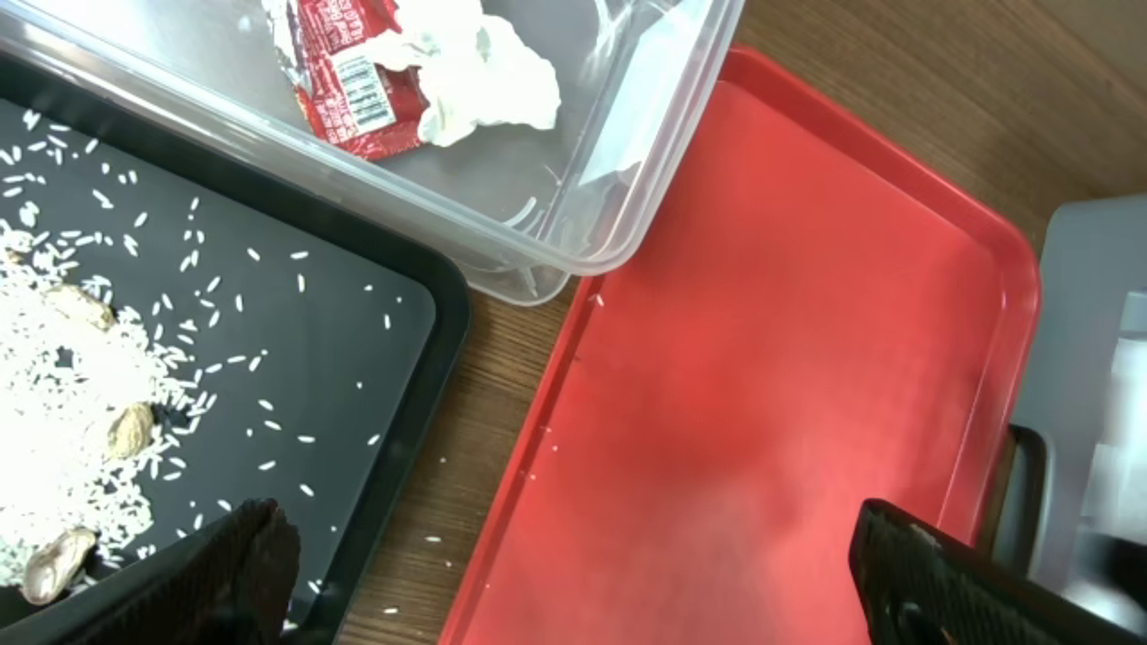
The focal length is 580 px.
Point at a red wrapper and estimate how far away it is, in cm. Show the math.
Location: (364, 106)
Endpoints: (310, 79), (414, 79)
Apparent size = 414 - 310 = 104 px
Physical size: about 4.2 cm
Depth = focal length * physical size / apparent size = 580 * 4.2 / 104 = 23.4 cm
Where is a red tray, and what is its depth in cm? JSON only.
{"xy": [782, 375], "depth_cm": 33.0}
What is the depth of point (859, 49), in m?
0.354
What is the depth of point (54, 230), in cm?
21.9
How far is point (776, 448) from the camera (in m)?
0.329
